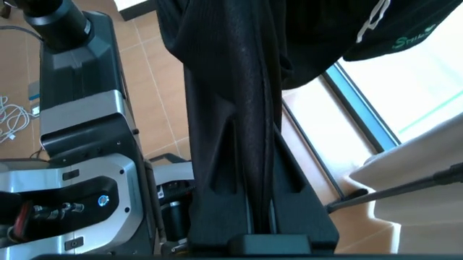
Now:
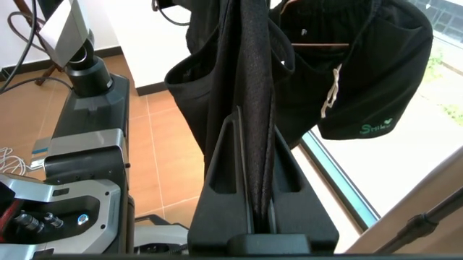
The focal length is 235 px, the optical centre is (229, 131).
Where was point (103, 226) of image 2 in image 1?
[127, 209]
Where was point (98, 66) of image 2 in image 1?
[66, 5]
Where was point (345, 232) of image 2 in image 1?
[356, 150]
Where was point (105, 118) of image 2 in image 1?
[94, 78]
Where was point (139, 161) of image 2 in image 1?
[141, 98]
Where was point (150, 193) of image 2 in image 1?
[160, 129]
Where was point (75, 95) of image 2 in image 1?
[49, 50]
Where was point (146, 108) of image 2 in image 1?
[136, 35]
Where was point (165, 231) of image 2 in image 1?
[182, 167]
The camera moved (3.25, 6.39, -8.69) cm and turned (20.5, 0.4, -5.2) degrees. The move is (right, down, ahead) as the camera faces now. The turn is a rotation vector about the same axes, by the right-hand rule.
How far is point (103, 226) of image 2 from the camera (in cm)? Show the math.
Match in image 1: (127, 209)
Lens distortion: small
With the camera's turn undone = (127, 209) rotated by (-20.5, -0.4, 5.2) degrees = (91, 308)
Shift in y = 308 - 226 = 82 px
Pixels from centre = 308 - 131 = 177 px
Depth = (focal length * move down - pixels from centre * move ahead) / shift = (235 * 6.39 - 177 * (-8.69)) / 82 = (1501.65 - (-1538.13)) / 82 = 3039.78 / 82 = 37.1 cm
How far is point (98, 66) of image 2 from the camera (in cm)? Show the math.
Match in image 1: (66, 5)
Lens distortion: small
With the camera's turn undone = (66, 5) rotated by (-20.5, -0.4, 5.2) degrees = (90, 87)
Shift in y = 87 - 66 = 21 px
Pixels from centre = 87 - 131 = -44 px
Depth = (focal length * move down - pixels from centre * move ahead) / shift = (235 * 6.39 - (-44) * (-8.69)) / 21 = (1501.65 - 382.36) / 21 = 1119.29 / 21 = 53.3 cm
